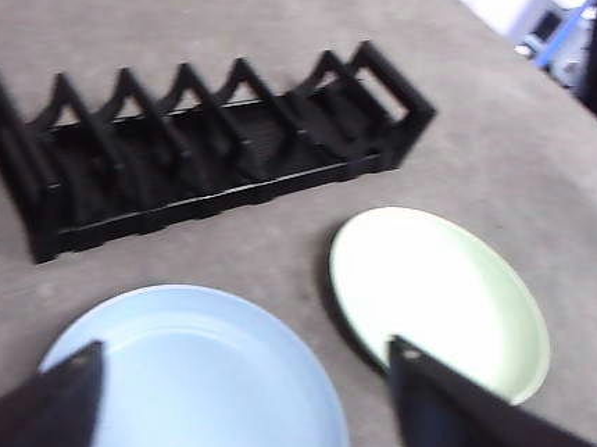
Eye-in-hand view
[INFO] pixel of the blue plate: x=197, y=422
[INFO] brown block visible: no
